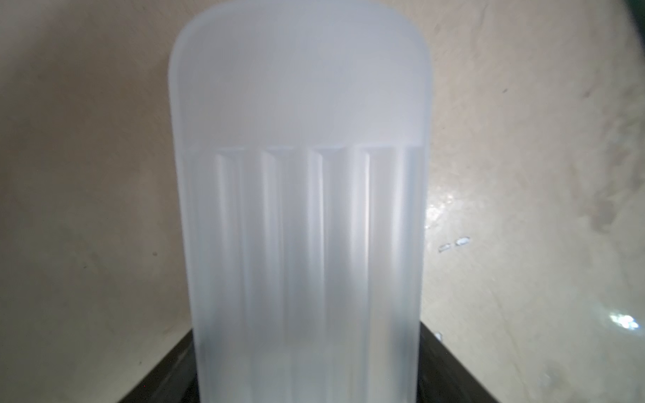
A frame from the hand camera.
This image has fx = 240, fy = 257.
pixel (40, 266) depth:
10.6 centimetres
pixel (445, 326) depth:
12.5 centimetres
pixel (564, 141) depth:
12.0 centimetres
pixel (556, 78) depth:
11.6 centimetres
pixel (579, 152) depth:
12.1 centimetres
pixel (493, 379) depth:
13.0 centimetres
